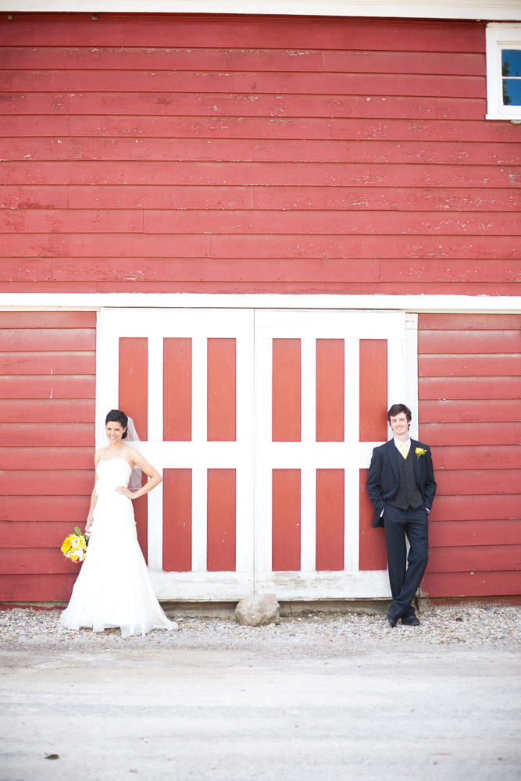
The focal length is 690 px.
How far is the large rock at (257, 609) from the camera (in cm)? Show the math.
Opposite edges: (235, 609), (279, 609)
Real size ≈ 34.8 cm
Size in the image = 279 - 235 = 44 px
Depth = focal length · real size / size in the image = 690 · 34.8 / 44 = 545.7 cm
